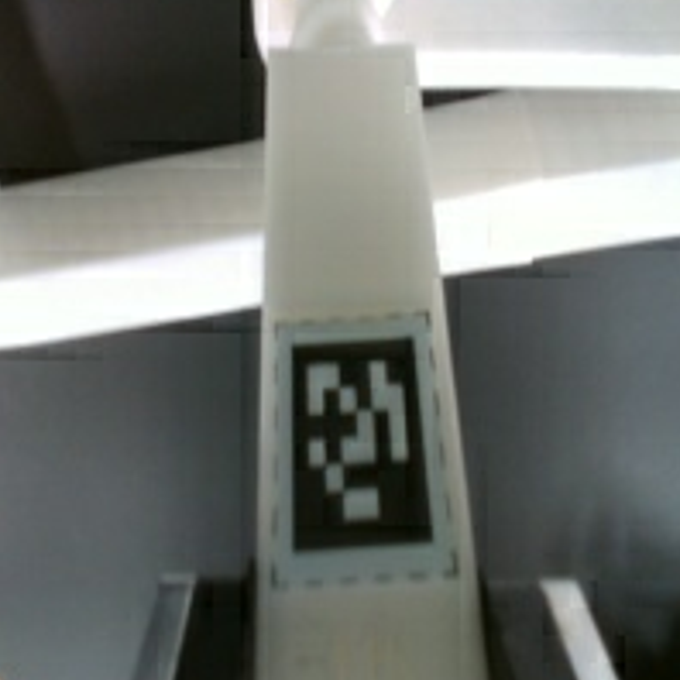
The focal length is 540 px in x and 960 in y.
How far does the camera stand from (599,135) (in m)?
0.187

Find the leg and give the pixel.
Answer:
(355, 293)

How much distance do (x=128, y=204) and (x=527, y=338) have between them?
0.181 metres

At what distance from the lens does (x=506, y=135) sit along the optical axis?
19.1 cm

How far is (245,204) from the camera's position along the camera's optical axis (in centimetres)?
19.6

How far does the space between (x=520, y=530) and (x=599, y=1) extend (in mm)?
204

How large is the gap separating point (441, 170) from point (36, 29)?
0.470 ft

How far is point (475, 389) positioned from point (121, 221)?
17.3cm

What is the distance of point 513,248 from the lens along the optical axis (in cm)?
19.4

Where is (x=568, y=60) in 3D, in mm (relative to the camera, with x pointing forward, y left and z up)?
(168, -70, 48)

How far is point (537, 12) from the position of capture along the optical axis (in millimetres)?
177

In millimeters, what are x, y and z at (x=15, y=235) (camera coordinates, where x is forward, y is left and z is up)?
(203, 122, 22)

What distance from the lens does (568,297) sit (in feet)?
0.824

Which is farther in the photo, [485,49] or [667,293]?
[667,293]

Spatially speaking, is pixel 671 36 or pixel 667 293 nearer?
pixel 671 36

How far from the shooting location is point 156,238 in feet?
0.636

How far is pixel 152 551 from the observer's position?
0.335 metres

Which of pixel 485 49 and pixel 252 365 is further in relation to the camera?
pixel 252 365
